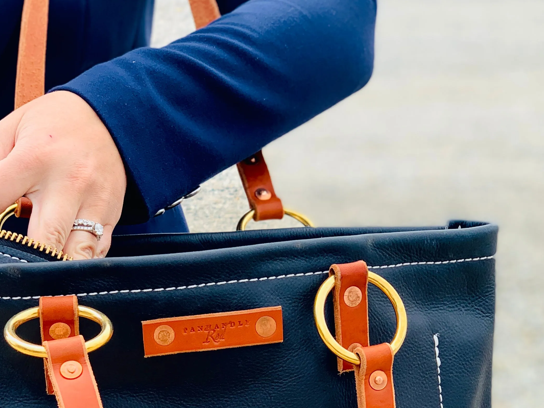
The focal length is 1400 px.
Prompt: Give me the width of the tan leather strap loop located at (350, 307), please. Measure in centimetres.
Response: Approximately 1.8 centimetres.

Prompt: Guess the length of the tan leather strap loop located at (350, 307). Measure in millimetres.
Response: Roughly 57 millimetres.

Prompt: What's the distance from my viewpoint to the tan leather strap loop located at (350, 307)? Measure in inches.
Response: Looks like 29.1 inches.

